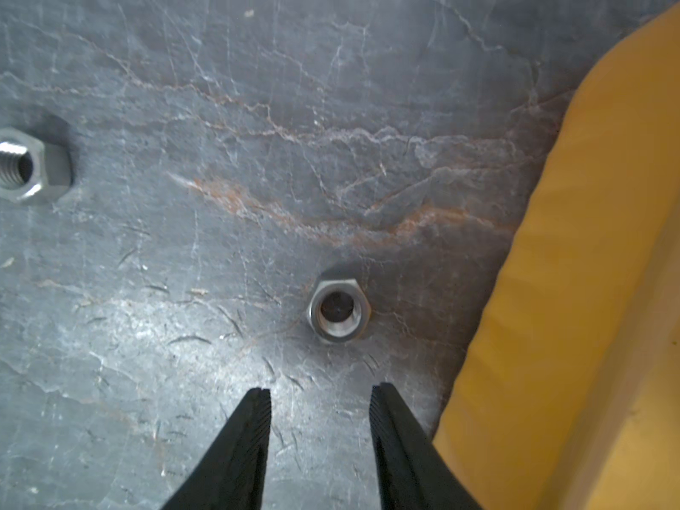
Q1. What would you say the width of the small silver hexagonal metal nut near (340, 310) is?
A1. Approximately 2.6 cm

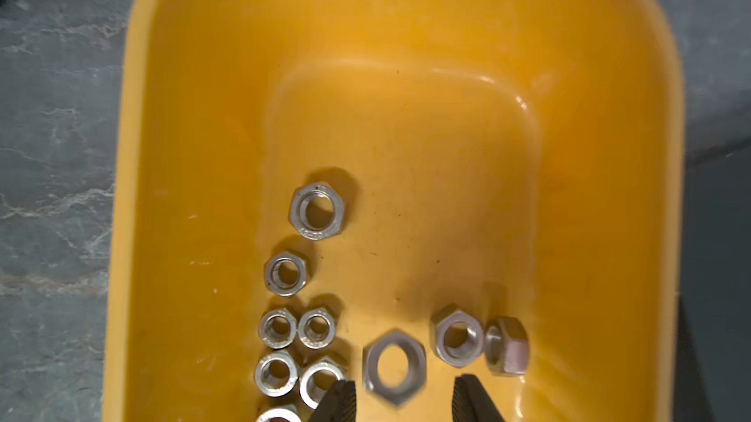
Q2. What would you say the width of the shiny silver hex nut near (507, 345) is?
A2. Approximately 2.0 cm

